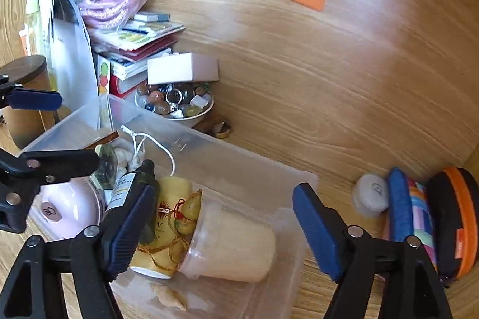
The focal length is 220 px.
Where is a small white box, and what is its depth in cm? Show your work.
Position in the image: (183, 68)
Edge pixels: (182, 53), (183, 82)
Apparent size = √((183 − 182)² + (82 − 53)²) = 29 px
True size ≈ 3.4 cm
Depth = focal length × true size / apparent size = 220 × 3.4 / 29 = 25.8 cm
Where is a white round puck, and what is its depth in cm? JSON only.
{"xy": [371, 193], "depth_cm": 25.4}
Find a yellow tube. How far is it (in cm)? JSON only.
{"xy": [168, 215], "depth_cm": 17.4}
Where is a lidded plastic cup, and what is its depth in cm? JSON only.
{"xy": [236, 243], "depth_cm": 14.5}
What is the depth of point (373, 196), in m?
0.250
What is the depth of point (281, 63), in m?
0.272
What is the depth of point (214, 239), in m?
0.140
